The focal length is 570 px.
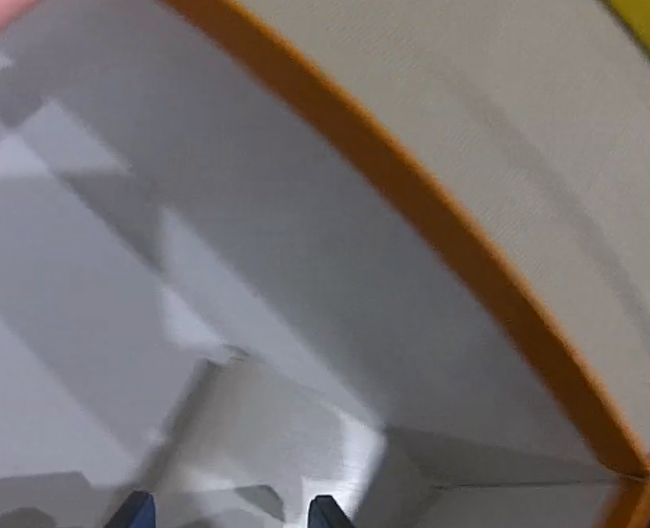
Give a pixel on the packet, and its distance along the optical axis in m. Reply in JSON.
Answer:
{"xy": [283, 506], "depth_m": 0.208}

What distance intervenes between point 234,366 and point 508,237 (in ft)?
0.558

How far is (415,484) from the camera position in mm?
230

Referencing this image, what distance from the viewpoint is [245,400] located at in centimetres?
21.8

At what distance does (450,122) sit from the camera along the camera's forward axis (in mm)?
327

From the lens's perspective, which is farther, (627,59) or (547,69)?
(627,59)

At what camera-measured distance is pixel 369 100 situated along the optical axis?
312 millimetres

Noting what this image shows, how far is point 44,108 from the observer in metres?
0.227

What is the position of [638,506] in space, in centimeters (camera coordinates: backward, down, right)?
(-14.2, 6.4, 9.5)

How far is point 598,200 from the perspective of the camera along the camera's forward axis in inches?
13.86

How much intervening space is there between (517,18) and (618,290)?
0.214m

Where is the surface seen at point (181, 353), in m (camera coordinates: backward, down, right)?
(-0.218, 0.034, -0.055)

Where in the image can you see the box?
[322,86]

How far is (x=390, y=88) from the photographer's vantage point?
322mm

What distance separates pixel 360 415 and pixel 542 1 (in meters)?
0.383

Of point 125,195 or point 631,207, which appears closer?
point 125,195

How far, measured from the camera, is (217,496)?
0.661 feet

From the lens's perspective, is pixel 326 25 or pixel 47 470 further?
pixel 326 25
